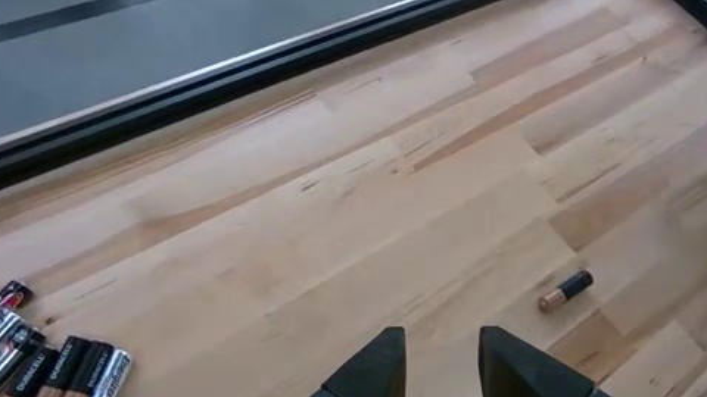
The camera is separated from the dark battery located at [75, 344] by 11.4 in.
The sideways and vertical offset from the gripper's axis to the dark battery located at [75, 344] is 8.3 in left and 3.5 in down.
